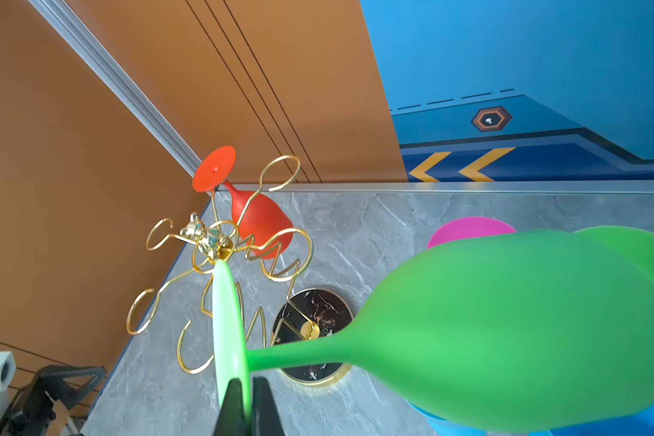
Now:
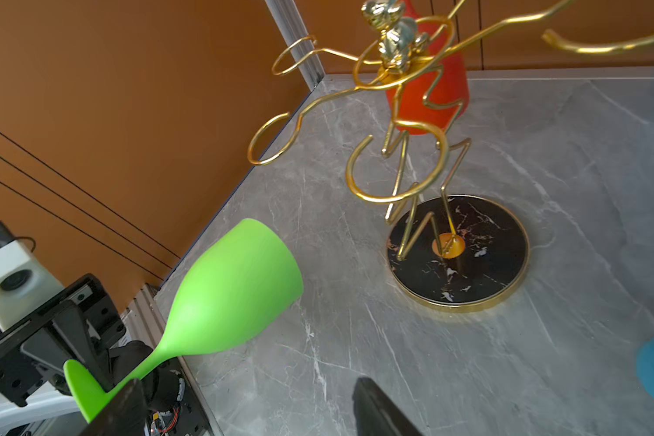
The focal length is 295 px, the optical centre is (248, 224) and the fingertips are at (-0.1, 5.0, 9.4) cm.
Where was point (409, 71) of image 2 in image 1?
[221, 258]
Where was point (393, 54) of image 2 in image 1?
[207, 251]
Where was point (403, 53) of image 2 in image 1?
[214, 249]
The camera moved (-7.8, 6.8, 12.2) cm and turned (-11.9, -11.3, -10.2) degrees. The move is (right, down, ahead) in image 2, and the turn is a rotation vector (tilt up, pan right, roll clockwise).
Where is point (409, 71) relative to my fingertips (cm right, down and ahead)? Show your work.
Match in image 1: (221, 258)
Lens distortion: small
With the camera's turn undone = (221, 258) rotated by (11.9, 11.3, 10.2) degrees = (279, 197)
Shift in x = 279 - 409 = -130 px
Pixels from centre = 279 - 248 = 31 px
Depth = (focal length · move right - pixels from centre · move ahead) / shift = (295 · (-7.8) - 31 · 12.2) / (-130) = (-2301 - 378.2) / (-130) = -2679.2 / (-130) = 20.6 cm
Right of the camera ≈ 11.3 cm
Down from the camera ≈ -10.0 cm
From the fingertips = (right, down, depth) - fingertips = (11.3, -10.0, 20.6) - (-0.1, 5.0, 9.4) = (11.4, -15.0, 11.2) cm
Between the fingers? no
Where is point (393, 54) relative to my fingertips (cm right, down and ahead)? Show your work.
Match in image 1: (207, 251)
Lens distortion: small, but non-square pixels can throw off triangulation
Depth by eye ≈ 20.6 cm
Right of the camera ≈ 10.2 cm
Down from the camera ≈ -11.1 cm
From the fingertips = (right, down, depth) - fingertips = (10.2, -11.1, 20.6) - (-0.1, 5.0, 9.4) = (10.3, -16.1, 11.2) cm
Between the fingers? no
